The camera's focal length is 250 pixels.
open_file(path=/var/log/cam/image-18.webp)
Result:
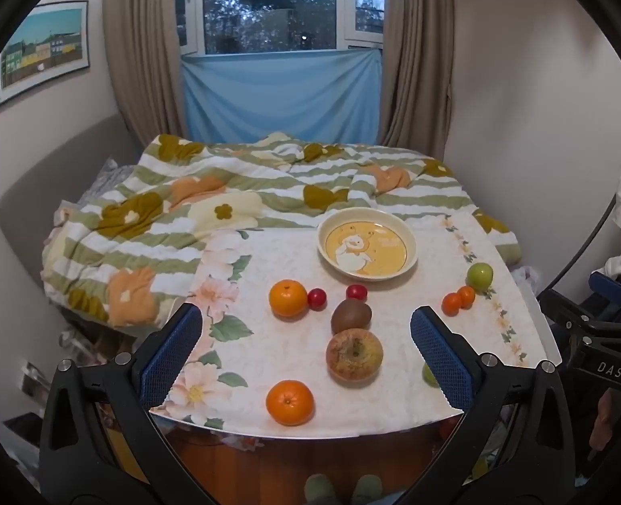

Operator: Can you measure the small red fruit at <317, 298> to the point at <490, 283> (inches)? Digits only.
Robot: 13
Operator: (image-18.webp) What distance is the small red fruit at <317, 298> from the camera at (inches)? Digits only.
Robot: 15
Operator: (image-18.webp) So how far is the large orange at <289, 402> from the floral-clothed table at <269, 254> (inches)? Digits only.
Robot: 11
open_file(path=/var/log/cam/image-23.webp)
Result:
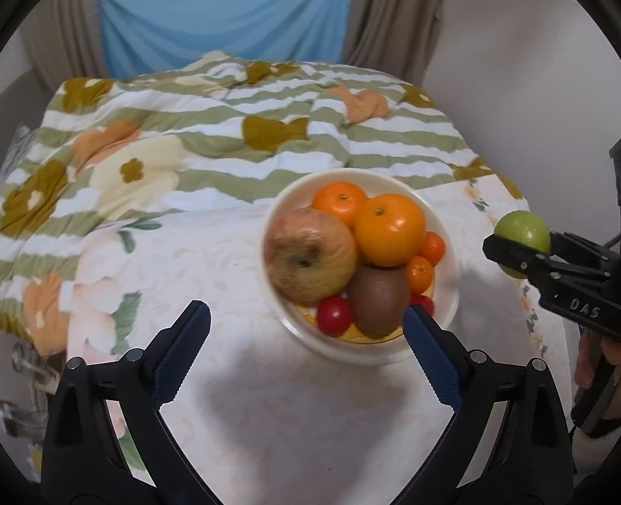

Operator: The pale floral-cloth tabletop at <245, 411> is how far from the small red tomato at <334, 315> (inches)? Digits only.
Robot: 4
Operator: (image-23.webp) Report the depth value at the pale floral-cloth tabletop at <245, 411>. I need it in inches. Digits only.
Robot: 7
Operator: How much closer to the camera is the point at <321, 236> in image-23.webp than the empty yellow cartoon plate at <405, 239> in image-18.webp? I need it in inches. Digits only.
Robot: 12
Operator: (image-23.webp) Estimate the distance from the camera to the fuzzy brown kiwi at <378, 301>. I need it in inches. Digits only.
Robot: 7
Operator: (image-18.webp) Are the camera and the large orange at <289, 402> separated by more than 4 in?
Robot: Yep.
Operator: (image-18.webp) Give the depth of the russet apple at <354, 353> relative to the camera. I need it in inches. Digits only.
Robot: 11
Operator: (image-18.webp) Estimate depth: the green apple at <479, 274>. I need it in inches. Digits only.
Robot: 15
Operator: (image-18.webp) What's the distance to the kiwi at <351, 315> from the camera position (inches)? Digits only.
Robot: 13
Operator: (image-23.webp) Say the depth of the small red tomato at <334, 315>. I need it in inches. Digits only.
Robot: 7
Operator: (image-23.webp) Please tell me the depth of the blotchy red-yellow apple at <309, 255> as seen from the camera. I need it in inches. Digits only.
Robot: 7
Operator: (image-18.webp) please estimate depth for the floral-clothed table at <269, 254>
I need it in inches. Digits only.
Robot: 19
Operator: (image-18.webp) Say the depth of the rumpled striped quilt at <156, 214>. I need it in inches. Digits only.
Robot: 34
